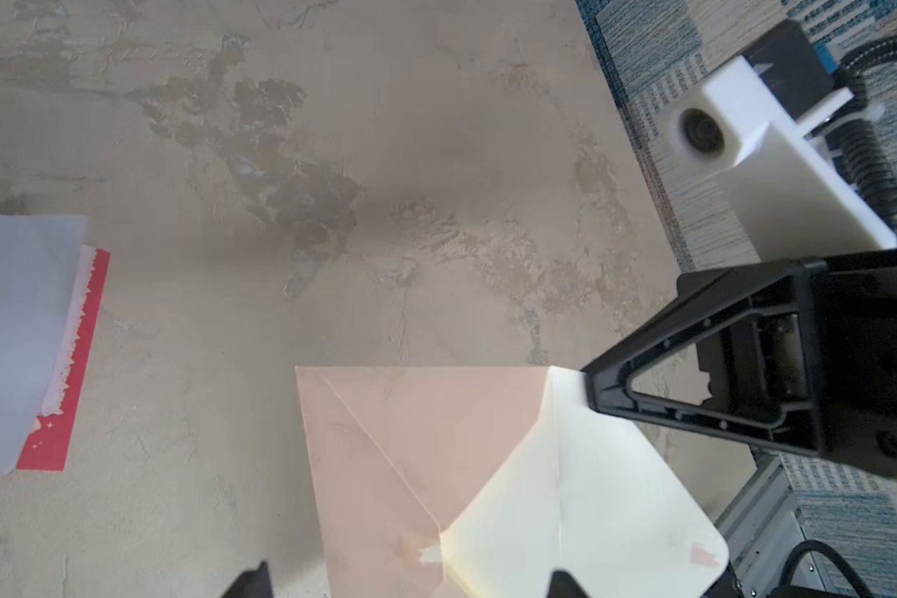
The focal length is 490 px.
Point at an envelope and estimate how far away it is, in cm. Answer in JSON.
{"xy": [479, 484], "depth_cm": 18.1}
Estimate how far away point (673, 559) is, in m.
0.196
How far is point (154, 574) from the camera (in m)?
0.277
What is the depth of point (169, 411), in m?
0.300
